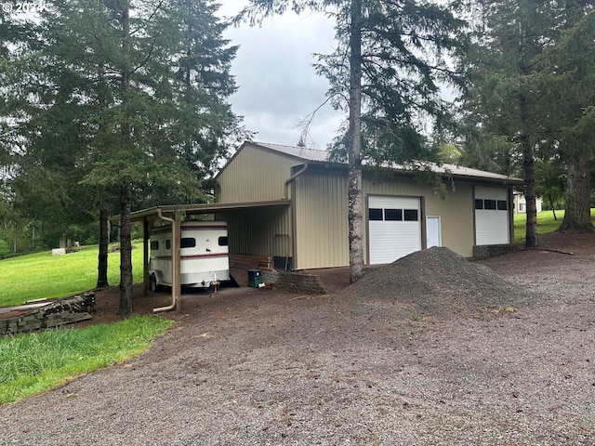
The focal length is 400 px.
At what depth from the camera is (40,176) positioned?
7742 millimetres

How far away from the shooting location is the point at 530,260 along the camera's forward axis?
42.7ft

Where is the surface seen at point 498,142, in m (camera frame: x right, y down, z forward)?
(5.87, -2.35, 11.75)

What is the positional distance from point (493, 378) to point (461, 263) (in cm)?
502

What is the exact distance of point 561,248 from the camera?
14969 millimetres

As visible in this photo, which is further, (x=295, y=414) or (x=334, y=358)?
(x=334, y=358)

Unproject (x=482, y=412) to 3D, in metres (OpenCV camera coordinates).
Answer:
(1.44, 1.47, 3.14)

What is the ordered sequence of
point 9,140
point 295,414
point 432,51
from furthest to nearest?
point 432,51
point 9,140
point 295,414

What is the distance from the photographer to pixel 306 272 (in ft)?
37.2

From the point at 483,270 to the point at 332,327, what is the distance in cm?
402

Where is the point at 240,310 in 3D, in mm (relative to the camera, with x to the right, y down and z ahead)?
(-1228, 1887, 8656)

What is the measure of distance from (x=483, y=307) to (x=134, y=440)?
592cm

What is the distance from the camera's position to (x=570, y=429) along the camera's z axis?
110 inches

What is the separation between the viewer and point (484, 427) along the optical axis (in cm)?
288

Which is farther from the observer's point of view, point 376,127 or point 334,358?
point 376,127

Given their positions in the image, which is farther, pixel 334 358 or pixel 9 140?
pixel 9 140

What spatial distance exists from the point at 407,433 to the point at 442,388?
0.97 m

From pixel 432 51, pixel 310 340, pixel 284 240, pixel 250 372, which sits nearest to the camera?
pixel 250 372

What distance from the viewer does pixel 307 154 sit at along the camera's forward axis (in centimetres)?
1331

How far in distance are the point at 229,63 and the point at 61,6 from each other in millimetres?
10372

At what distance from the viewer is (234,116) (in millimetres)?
13508

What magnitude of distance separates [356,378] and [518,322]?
334cm

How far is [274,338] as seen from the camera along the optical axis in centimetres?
601
